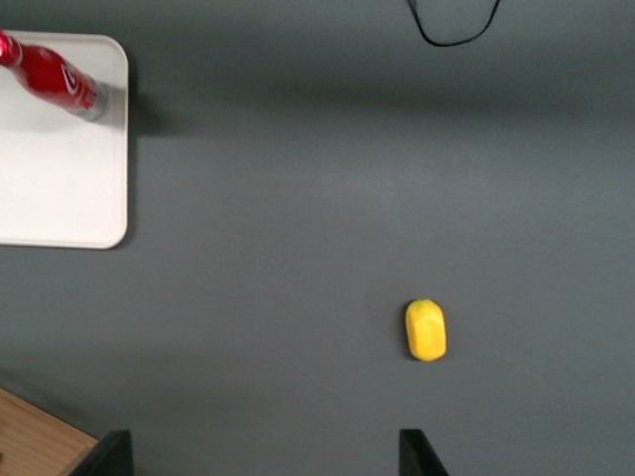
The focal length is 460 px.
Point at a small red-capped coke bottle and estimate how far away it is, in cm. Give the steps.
Pixel: (44, 73)
Endpoints: (31, 93), (53, 50)
Span in pixels = sqrt((53 - 31)^2 + (93 - 50)^2) = 48 px
True span ≈ 4.9 cm
Depth = focal length * true span / span in pixels = 460 * 4.9 / 48 = 47.0 cm
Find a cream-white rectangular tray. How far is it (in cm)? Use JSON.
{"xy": [7, 169], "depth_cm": 59.1}
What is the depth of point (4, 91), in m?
0.58
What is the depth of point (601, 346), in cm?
60.8
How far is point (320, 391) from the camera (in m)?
0.62
